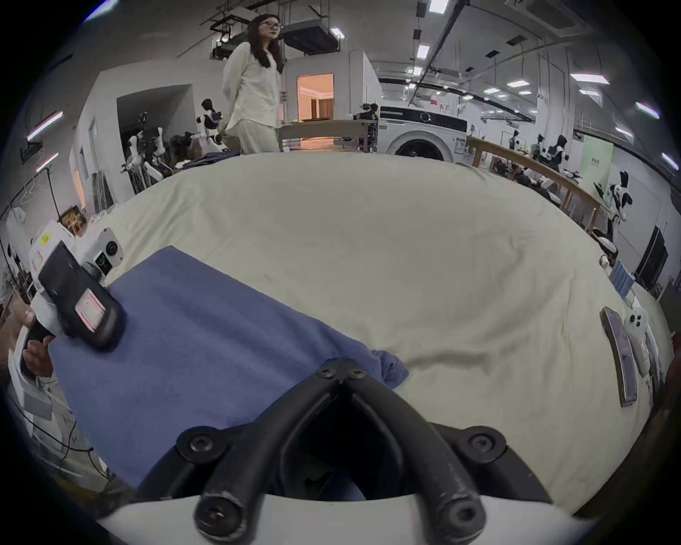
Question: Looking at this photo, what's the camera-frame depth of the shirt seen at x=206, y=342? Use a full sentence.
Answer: In this image, the depth of the shirt seen at x=206, y=342 is roughly 11.1 cm.

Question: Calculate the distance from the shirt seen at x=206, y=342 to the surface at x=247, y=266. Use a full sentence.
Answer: Going straight from the shirt seen at x=206, y=342 to the surface at x=247, y=266 covers 9.7 cm.

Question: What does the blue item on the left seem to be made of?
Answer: It seems to be made of soft fabric.

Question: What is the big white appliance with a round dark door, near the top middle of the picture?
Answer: A front-loading washing machine

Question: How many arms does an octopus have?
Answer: An octopus has eight arms.

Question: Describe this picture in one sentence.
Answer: A black gripper is over a bed-like surface with a pale cover and a folded blue cloth, in a large workspace where a person stands near a washing machine and several robots.

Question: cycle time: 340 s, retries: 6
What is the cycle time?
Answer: 340 s

